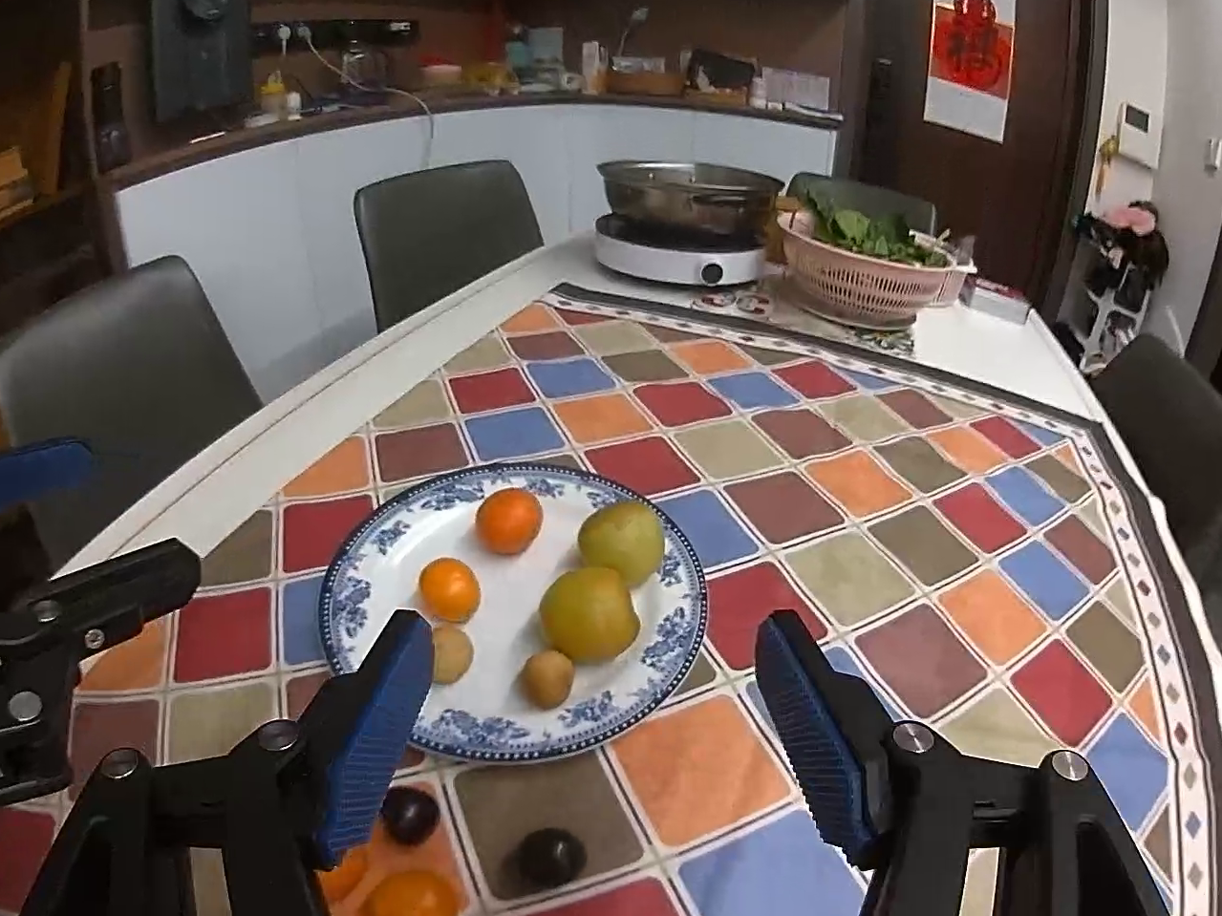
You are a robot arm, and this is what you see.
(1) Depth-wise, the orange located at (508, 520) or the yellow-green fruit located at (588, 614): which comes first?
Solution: yellow-green fruit
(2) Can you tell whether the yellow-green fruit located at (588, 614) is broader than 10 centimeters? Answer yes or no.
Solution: No
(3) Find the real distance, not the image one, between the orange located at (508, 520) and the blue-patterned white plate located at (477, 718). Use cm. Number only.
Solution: 11.9
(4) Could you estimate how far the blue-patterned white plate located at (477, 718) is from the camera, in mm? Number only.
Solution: 255
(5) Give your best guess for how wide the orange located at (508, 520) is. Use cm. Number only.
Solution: 3.9
